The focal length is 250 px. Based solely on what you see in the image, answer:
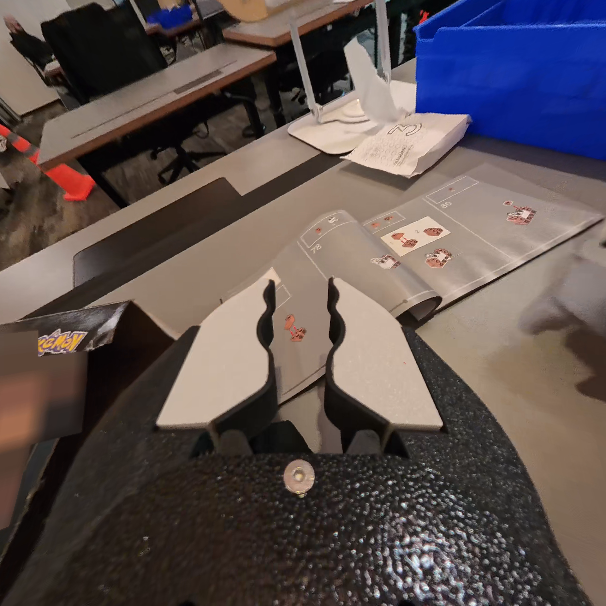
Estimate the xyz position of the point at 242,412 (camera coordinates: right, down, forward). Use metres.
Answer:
(-0.016, 0.028, 0.065)

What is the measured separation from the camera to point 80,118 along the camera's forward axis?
54.44 inches

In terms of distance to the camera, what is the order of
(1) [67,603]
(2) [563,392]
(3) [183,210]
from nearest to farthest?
(1) [67,603] < (2) [563,392] < (3) [183,210]

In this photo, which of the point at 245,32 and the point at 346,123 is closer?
the point at 346,123

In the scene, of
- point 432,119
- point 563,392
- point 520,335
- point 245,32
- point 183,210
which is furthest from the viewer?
point 245,32

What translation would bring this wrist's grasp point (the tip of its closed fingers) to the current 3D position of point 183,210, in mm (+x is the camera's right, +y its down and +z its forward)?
(-180, -130, 243)

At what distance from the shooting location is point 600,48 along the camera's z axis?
0.213 meters

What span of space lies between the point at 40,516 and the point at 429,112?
585 mm

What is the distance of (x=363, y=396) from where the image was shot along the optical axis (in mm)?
68

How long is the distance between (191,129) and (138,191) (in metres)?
1.282

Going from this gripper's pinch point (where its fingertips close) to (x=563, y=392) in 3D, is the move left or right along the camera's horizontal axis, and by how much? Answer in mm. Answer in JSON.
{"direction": "right", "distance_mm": 168}

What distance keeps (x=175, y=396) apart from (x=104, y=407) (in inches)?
8.69

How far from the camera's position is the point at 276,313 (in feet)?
0.771

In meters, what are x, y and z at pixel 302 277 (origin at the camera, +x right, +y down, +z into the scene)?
(0.000, -0.024, 0.233)

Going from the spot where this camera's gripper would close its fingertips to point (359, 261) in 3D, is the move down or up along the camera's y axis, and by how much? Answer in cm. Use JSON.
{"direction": "up", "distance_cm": 2.3}

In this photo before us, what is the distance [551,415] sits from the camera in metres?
0.157

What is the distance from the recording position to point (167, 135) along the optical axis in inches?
55.04

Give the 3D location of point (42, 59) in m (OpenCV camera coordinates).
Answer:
(-4.067, -3.801, 3.969)

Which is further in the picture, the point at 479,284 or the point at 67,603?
the point at 479,284

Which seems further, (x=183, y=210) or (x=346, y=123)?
(x=346, y=123)

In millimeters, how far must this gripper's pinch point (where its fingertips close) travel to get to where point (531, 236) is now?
229

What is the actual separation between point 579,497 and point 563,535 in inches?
0.84

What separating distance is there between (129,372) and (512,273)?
34.9 cm

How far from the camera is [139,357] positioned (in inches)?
8.92

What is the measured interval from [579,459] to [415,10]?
269.2 cm

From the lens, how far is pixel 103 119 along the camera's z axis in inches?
49.84

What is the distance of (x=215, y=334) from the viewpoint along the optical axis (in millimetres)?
89
